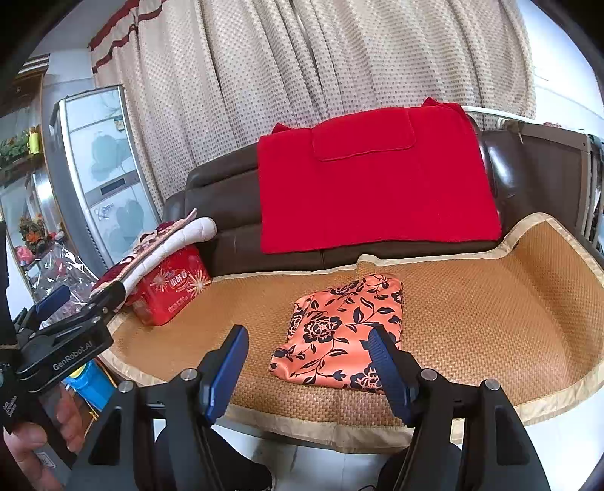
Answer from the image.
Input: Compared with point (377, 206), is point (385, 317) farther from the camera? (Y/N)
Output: N.
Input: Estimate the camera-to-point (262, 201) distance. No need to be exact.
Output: 91 cm.
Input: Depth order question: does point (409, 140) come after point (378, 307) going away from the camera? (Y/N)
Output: Y.
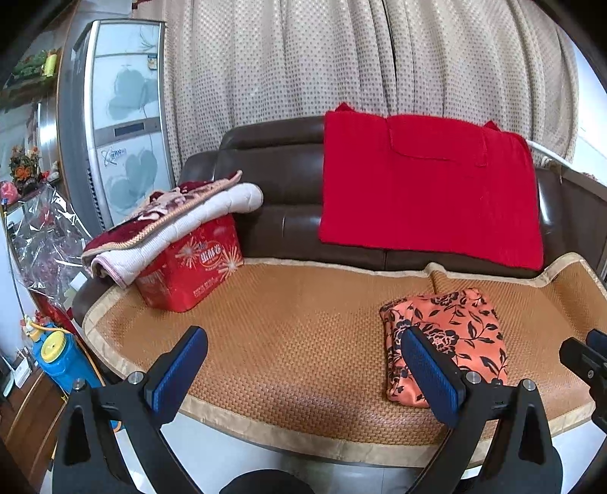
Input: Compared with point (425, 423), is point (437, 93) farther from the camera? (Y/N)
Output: Y.
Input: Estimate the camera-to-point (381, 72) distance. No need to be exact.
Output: 83 cm.
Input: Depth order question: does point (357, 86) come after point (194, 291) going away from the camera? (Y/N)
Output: Y.
